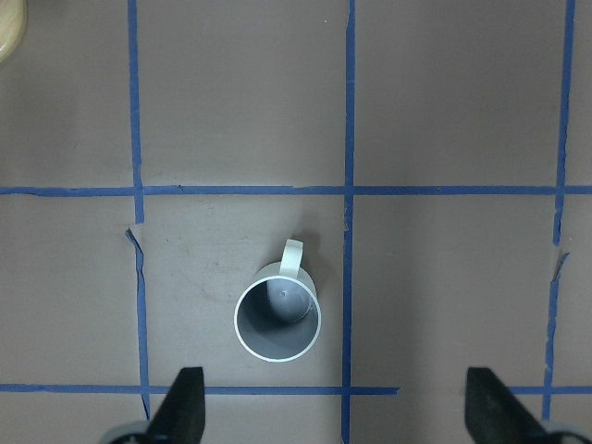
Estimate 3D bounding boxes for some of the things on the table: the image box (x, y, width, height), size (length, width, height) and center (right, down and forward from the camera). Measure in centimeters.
white mug: [234, 240, 87, 122], [10.9, 8.3, 9.7], [-2.1, 8.0, 45.4] cm

